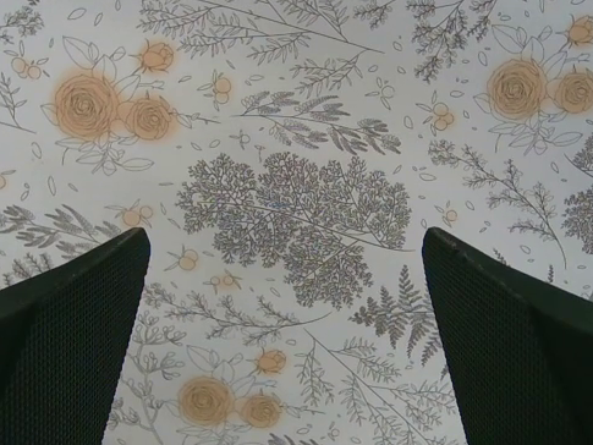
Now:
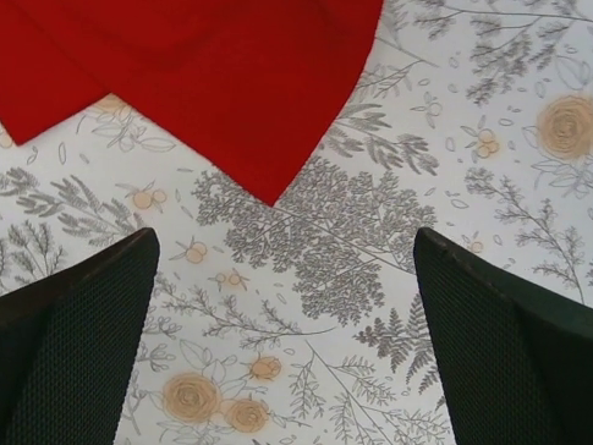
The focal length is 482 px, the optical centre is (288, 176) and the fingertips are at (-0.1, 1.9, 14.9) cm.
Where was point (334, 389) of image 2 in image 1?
[340, 373]
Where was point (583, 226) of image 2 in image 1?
[549, 180]
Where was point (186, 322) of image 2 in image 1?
[189, 328]
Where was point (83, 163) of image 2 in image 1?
[72, 191]
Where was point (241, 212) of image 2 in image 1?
[224, 215]
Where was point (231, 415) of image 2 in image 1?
[246, 412]
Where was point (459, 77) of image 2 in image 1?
[405, 59]
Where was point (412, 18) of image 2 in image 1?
[352, 12]
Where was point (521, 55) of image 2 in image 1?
[459, 29]
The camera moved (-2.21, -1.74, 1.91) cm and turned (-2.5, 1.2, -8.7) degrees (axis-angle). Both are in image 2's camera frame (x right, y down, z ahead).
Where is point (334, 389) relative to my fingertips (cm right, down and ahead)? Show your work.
Match in image 1: (340, 373)
Lens distortion: small
Corrected for the turn = (340, 373) rotated by (2.5, -1.2, 8.7) degrees = (301, 353)
Disparity in y = 353 - 389 = -36 px
Pixels from centre = 353 - 176 = 177 px
Depth = (focal length × move down - pixels from centre × move ahead) / disparity = (482 × (-1.74) - 177 × 1.91) / (-36) = (-838.68 - 338.07) / (-36) = -1176.75 / (-36) = 32.7 cm
Right of the camera = (x - centre x) × depth / focal length = (334 - 288) × 32.7 / 482 = 3.1 cm
Down from the camera = (y - centre y) × depth / focal length = (389 - 176) × 32.7 / 482 = 14.5 cm
Offset = (right, down, depth) - fingertips = (3.1, 14.5, 32.7) - (-0.1, 1.9, 14.9) = (3.2, 12.6, 17.8) cm
Between the fingers? no
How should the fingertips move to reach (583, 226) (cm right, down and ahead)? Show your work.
Match in image 1: (549, 180)
Lens distortion: small
Corrected for the turn = (549, 180) rotated by (2.5, -1.2, 8.7) degrees = (534, 197)
Disparity in x = 534 - 583 = -49 px
Pixels from centre = 534 - 288 = 246 px
Depth = (focal length × move right - pixels from centre × move ahead) / disparity = (482 × (-2.21) - 246 × 1.91) / (-49) = (-1065.22 - 469.86) / (-49) = -1535.08 / (-49) = 31.3 cm
Right of the camera ≈ 19.3 cm
Down from the camera ≈ 3.3 cm
Offset = (right, down, depth) - fingertips = (19.3, 3.3, 31.3) - (-0.1, 1.9, 14.9) = (19.4, 1.4, 16.4) cm
Between the fingers? no
